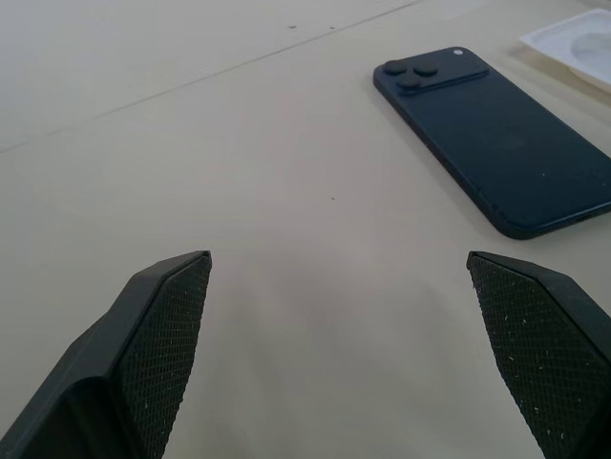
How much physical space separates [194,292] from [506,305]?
0.238ft

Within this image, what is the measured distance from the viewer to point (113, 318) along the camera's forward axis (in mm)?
64

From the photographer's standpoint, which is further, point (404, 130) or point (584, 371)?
point (404, 130)

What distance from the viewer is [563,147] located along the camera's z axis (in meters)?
0.201

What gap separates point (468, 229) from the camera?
0.589 feet

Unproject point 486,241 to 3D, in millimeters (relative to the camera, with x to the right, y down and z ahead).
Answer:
(84, 5, 174)

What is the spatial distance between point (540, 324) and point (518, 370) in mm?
14

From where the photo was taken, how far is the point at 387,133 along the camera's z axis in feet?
0.763

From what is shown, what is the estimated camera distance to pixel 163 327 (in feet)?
0.231

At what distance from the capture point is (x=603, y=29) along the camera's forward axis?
0.924 ft

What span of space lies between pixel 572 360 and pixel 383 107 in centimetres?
21.4

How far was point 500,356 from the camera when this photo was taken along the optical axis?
88 mm

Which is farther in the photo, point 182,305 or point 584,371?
point 182,305

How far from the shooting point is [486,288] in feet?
0.309

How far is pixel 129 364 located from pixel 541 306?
0.245ft

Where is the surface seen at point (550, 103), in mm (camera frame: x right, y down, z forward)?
(157, -82, 238)

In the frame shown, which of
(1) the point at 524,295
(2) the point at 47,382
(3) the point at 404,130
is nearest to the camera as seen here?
(2) the point at 47,382
